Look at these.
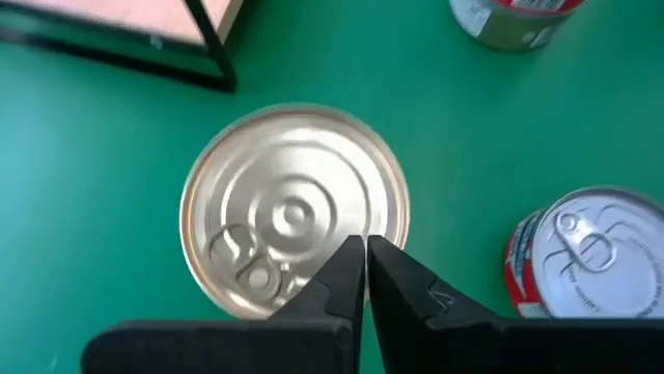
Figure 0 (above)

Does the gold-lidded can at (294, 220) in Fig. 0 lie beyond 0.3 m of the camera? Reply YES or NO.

NO

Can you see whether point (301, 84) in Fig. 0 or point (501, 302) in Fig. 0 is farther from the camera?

Between point (301, 84) in Fig. 0 and point (501, 302) in Fig. 0, the greater distance from the camera belongs to point (301, 84) in Fig. 0.

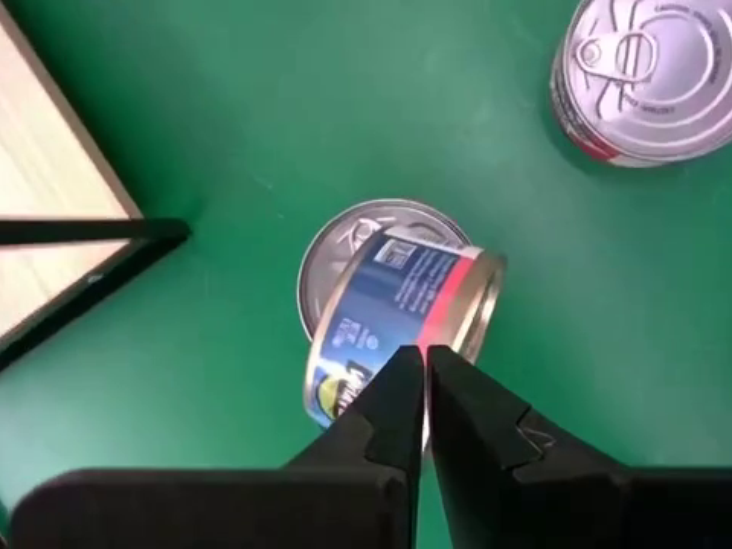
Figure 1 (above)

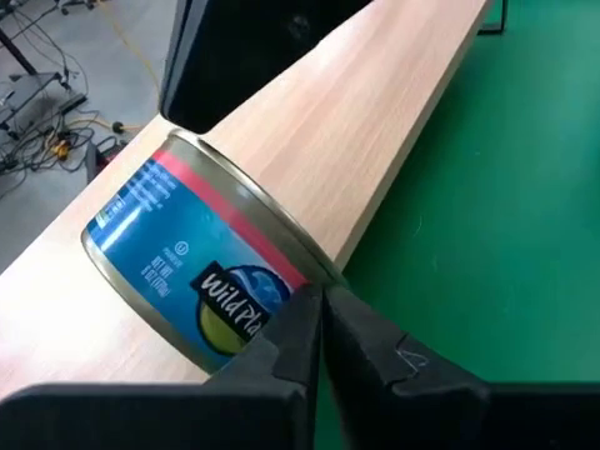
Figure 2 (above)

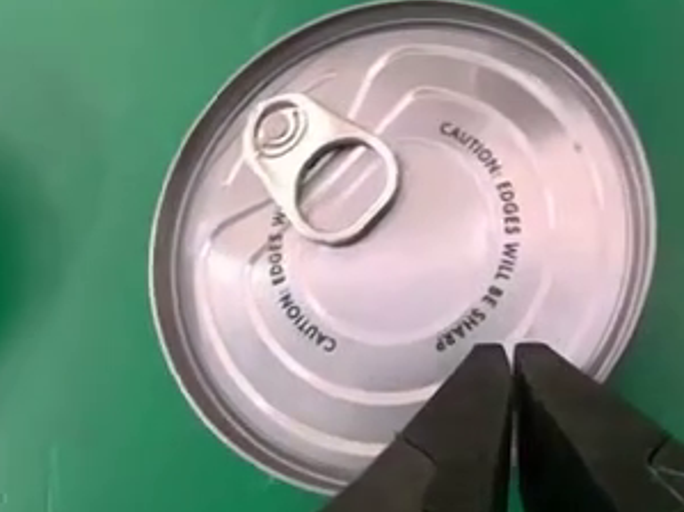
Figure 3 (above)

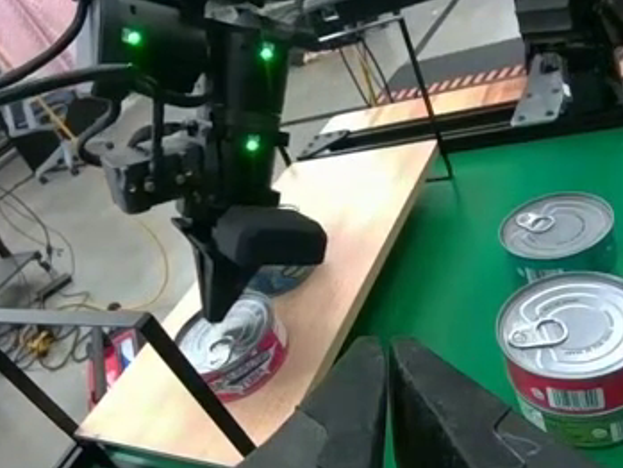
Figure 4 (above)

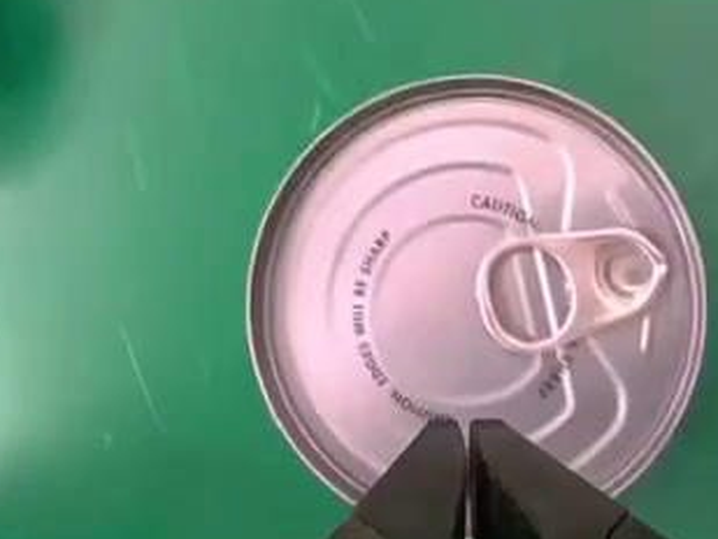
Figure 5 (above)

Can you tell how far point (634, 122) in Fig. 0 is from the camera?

The image puts point (634, 122) in Fig. 0 at a depth of 0.219 m.

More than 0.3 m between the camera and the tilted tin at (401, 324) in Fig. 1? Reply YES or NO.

NO

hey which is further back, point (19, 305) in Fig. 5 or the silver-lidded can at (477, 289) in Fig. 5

Measured from the camera, the farther of point (19, 305) in Fig. 5 and the silver-lidded can at (477, 289) in Fig. 5 is point (19, 305) in Fig. 5.

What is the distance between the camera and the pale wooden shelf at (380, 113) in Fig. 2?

The depth of the pale wooden shelf at (380, 113) in Fig. 2 is 0.229 m.

